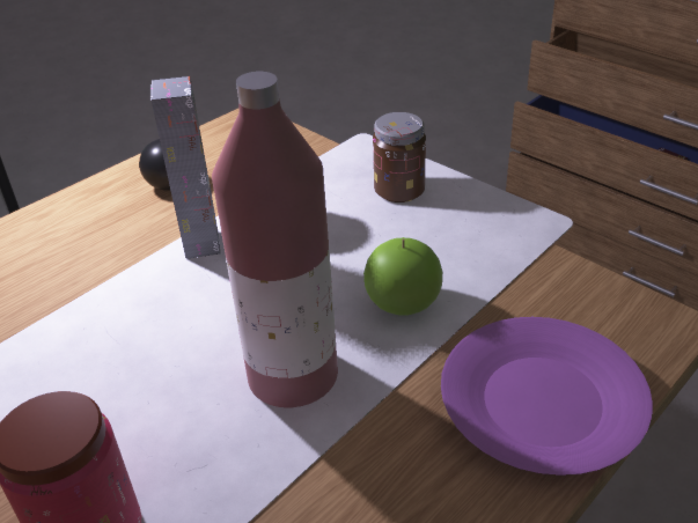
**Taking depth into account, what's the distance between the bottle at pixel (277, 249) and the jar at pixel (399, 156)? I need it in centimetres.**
approx 36.3 cm

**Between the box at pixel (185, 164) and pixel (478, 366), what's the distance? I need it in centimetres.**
Looks like 37.3 cm.

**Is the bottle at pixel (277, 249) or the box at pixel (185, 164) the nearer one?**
The bottle is closer to the camera.

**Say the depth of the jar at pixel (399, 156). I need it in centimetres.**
Roughly 94.8 cm from the viewpoint.

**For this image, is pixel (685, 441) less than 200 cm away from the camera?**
yep

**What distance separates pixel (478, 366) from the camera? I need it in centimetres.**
Roughly 76.1 cm from the viewpoint.

